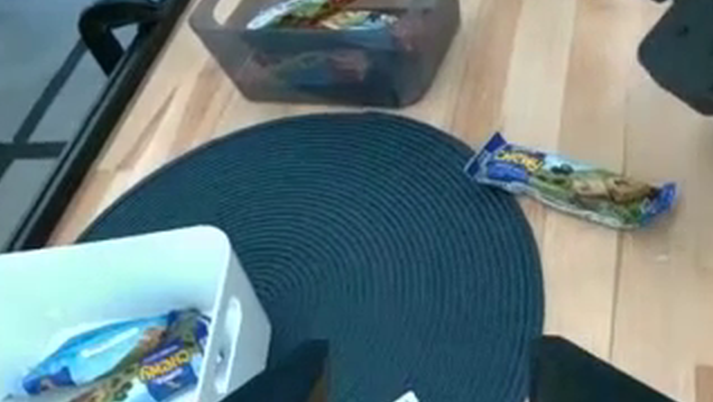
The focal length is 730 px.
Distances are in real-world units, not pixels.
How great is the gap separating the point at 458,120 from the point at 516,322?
18.3 centimetres

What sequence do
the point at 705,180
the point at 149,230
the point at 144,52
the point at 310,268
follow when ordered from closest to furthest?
1. the point at 705,180
2. the point at 310,268
3. the point at 149,230
4. the point at 144,52

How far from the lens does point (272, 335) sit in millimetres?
472

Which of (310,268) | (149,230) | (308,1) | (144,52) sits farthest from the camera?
(144,52)

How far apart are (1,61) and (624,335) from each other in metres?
2.747

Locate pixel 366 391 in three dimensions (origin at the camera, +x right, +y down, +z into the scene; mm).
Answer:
(6, 113, 424)

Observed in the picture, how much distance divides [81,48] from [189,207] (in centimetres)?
221.2

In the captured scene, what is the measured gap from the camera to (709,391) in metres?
0.365

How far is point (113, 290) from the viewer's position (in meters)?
0.477

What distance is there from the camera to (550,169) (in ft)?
1.544

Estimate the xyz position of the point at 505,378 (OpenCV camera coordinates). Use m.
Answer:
(0.084, 0.100, 0.403)

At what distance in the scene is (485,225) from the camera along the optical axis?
47.8 cm

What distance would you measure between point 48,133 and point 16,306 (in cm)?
195.2

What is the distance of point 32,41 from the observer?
2706 millimetres

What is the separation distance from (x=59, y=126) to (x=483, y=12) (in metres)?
1.948

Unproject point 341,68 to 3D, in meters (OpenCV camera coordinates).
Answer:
(-0.011, -0.101, 0.570)

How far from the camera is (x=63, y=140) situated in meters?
2.231

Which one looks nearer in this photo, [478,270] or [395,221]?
[478,270]

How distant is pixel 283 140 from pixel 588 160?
24.1 centimetres

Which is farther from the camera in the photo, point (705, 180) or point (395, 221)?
point (395, 221)

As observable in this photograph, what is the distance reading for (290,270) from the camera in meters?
0.504

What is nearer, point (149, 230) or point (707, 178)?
point (707, 178)

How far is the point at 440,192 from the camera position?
509 mm
